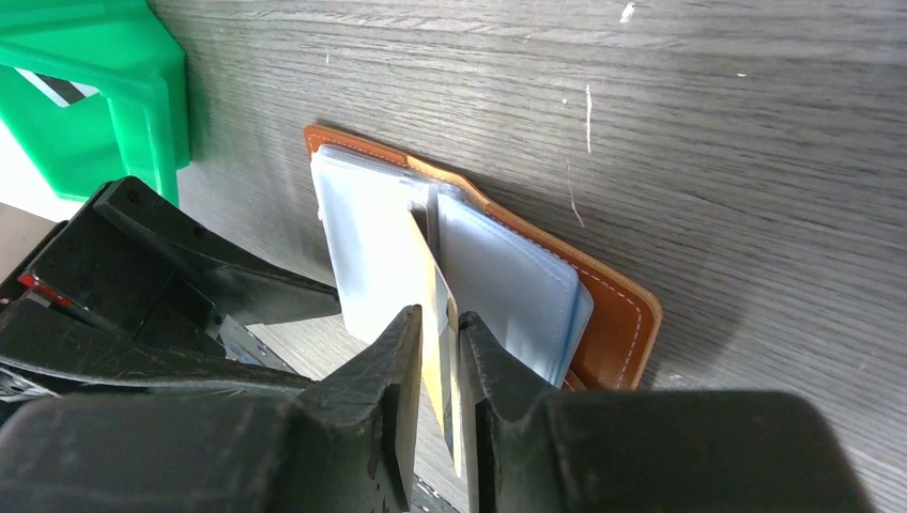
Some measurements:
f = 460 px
Input: Is the green plastic bin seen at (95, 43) positioned less than 30 cm from the arm's fingertips?
Options: Yes | No
Output: Yes
